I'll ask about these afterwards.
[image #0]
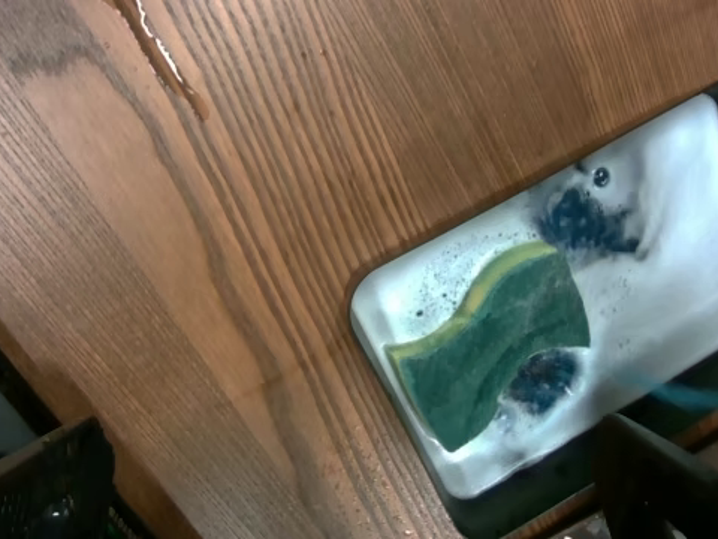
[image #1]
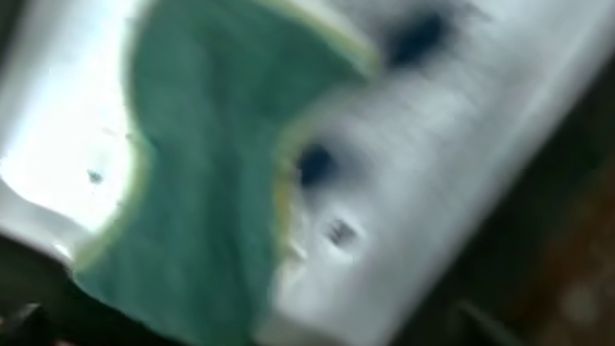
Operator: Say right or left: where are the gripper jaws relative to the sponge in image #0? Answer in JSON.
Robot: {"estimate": "left"}
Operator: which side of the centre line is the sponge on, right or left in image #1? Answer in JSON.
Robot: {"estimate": "left"}
